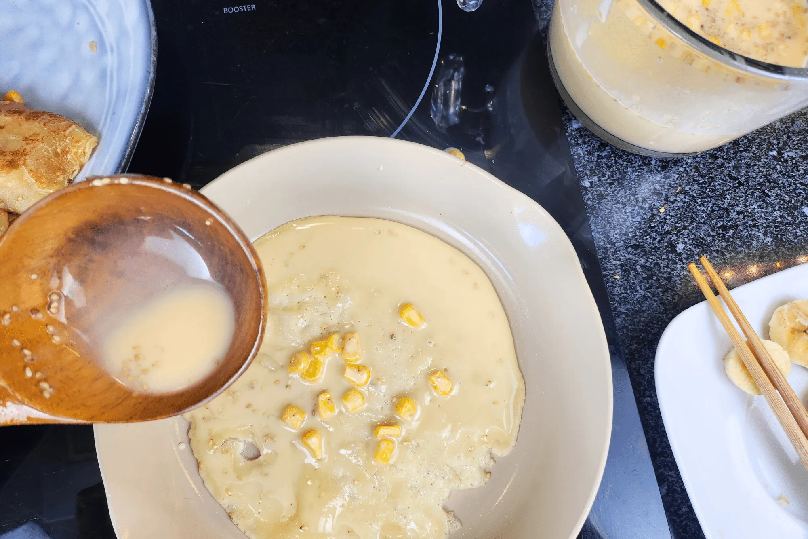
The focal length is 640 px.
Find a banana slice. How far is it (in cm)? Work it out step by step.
Position in the image: (743, 373)
Edges: (727, 375), (788, 355)
Size in pixels = √((788 − 727)² + (375 − 355)²) = 64 px
True size ≈ 3.1 cm
Distance = focal length × true size / size in pixels = 640 × 3.1 / 64 = 31.0 cm
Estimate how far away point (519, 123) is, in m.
0.351
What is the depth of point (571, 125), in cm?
35.3
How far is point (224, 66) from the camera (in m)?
0.344
